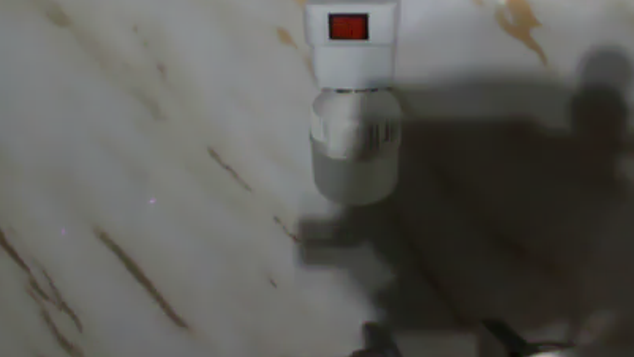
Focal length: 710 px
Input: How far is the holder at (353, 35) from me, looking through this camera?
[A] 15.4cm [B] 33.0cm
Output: B
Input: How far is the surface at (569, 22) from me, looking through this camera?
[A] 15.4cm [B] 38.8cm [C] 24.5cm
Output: B
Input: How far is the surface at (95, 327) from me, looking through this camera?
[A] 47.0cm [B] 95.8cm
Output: A
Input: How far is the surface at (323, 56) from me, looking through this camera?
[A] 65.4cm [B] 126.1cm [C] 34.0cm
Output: C
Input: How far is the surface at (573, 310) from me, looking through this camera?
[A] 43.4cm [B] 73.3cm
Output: A
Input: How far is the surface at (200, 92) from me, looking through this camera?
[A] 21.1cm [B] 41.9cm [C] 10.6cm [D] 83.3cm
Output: B
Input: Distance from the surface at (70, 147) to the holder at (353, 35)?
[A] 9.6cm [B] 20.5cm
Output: B
